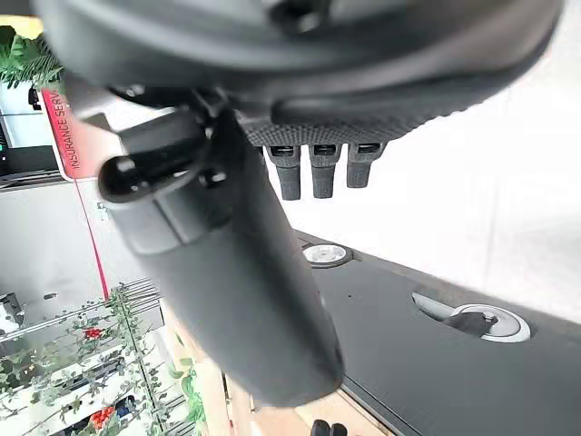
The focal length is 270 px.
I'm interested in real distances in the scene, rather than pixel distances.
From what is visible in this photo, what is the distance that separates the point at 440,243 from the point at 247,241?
651mm

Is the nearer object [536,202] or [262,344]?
[262,344]

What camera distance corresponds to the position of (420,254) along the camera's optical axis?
0.658 m

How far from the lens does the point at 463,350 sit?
0.446 meters

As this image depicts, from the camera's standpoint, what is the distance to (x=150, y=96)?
0.051 m

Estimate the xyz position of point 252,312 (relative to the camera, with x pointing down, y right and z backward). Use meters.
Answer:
(0.020, -0.008, -0.065)

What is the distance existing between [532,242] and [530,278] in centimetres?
6.5

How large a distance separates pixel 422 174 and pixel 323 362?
627mm

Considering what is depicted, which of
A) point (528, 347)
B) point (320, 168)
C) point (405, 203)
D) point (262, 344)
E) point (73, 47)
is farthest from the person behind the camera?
point (405, 203)

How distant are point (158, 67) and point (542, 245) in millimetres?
617

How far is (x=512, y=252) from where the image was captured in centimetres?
50.2

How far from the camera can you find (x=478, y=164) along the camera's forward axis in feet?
1.685

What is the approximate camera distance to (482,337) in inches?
18.18

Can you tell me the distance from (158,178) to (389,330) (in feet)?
1.798

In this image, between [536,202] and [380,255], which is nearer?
[536,202]

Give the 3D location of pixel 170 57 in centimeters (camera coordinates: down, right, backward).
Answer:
(-2.7, -1.9, -4.4)

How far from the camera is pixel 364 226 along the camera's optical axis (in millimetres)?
797

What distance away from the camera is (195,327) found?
0.214 ft

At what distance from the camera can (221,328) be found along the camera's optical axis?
6.5 centimetres

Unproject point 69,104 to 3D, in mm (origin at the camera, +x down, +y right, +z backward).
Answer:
(-24, -42, -53)

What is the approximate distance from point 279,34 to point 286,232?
0.042 metres

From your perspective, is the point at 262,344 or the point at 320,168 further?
the point at 320,168

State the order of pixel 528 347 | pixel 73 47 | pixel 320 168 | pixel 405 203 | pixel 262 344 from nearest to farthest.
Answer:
1. pixel 73 47
2. pixel 262 344
3. pixel 320 168
4. pixel 528 347
5. pixel 405 203
